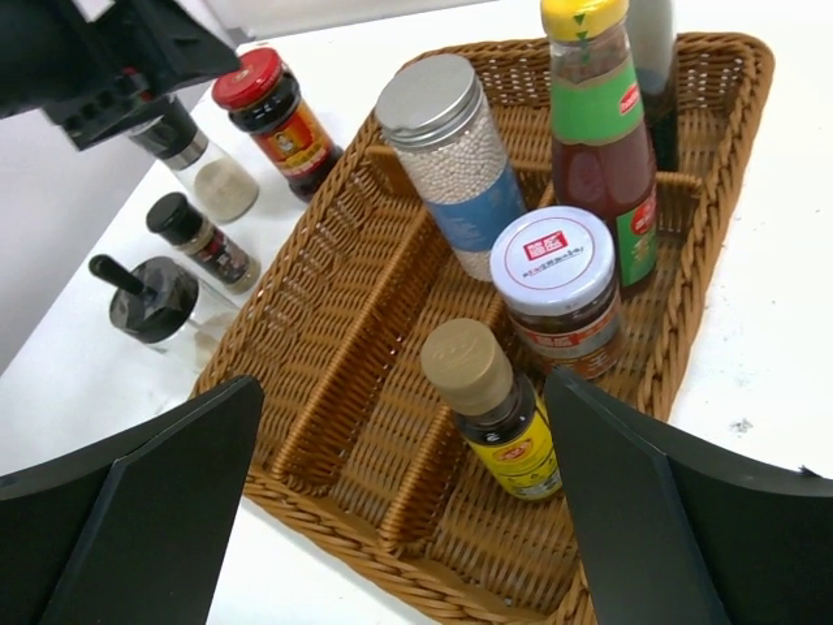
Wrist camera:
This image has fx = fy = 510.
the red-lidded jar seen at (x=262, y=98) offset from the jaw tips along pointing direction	31.9 cm.
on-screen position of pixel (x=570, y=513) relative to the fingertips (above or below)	Below.
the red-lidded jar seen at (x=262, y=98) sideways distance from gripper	11.9 cm left.
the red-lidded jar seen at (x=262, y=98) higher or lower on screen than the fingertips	Higher.
